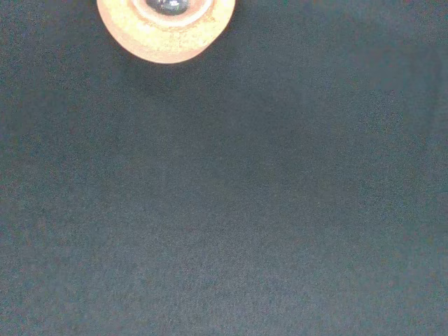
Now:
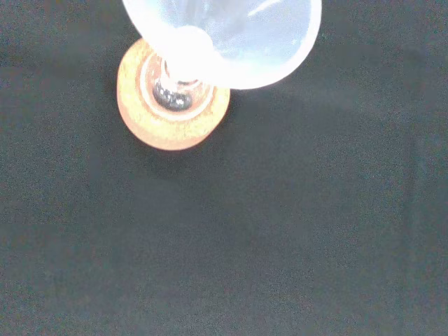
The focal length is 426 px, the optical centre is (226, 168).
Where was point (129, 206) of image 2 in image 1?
[115, 128]
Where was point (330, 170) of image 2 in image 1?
[346, 92]
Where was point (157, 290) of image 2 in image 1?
[148, 222]
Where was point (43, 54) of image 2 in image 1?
out of view
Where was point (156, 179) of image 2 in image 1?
[146, 97]
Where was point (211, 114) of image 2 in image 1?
[213, 20]
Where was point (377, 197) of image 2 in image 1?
[396, 125]
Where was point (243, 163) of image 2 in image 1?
[247, 82]
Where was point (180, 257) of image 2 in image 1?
[173, 186]
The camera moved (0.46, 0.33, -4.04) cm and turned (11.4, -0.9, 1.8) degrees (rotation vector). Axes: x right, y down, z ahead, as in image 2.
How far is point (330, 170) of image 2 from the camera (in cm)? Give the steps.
Match in image 1: (346, 92)
Lens distortion: small
With the camera's turn undone = (346, 92) rotated by (-11.4, 0.9, -1.8) degrees = (350, 174)
Shift in x = 350 - 330 = 20 px
Pixels from centre = 350 - 226 = 124 px
Depth = (focal length * move right - pixels from centre * move ahead) / shift = (426 * 0.46 - 124 * (-4.04)) / 20 = (195.96 - (-500.96)) / 20 = 696.92 / 20 = 34.8 cm
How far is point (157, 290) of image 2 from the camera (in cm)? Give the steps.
Match in image 1: (148, 222)
Lens distortion: small
With the camera's turn undone = (148, 222) rotated by (-11.4, 0.9, -1.8) degrees = (155, 314)
Shift in y = 314 - 290 = 24 px
Pixels from centre = 314 - 168 = 146 px
Depth = (focal length * move down - pixels from centre * move ahead) / shift = (426 * 0.33 - 146 * (-4.04)) / 24 = (140.58 - (-589.84)) / 24 = 730.42 / 24 = 30.4 cm
